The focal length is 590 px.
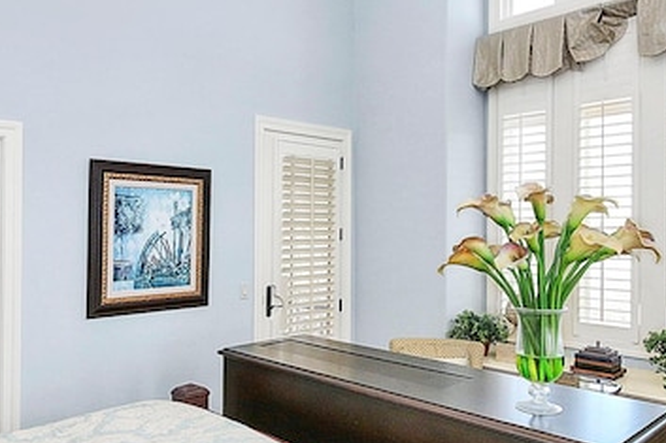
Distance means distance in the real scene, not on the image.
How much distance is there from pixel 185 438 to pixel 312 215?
2.77m

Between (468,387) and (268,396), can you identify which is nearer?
(468,387)

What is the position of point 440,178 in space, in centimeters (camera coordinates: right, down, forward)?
(77, -31, 421)

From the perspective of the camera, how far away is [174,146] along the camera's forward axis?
3.68 meters

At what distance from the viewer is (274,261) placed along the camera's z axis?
4238 millimetres

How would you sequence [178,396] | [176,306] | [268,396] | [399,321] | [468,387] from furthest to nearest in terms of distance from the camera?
[399,321] > [176,306] > [178,396] > [268,396] > [468,387]

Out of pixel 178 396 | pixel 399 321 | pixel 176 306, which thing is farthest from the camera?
pixel 399 321

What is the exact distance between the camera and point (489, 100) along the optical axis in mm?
4523

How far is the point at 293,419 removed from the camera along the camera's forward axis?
2245 millimetres

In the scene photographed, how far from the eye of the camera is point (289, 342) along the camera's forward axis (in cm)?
271

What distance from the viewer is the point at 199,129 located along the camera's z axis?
12.5 ft

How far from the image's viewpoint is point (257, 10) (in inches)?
163

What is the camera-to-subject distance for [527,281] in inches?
66.3

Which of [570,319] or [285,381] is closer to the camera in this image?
[285,381]

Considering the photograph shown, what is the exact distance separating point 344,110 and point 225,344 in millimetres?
2074

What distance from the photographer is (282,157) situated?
170 inches

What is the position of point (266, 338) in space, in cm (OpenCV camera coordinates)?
(-47, 83, 413)

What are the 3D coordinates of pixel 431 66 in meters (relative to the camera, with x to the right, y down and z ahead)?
(0.72, -1.13, 4.30)

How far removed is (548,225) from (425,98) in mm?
2840

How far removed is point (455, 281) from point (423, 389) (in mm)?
2376

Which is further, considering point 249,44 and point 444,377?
point 249,44

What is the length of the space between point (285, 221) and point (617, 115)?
93.4 inches

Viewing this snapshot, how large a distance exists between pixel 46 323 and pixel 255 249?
1438 millimetres
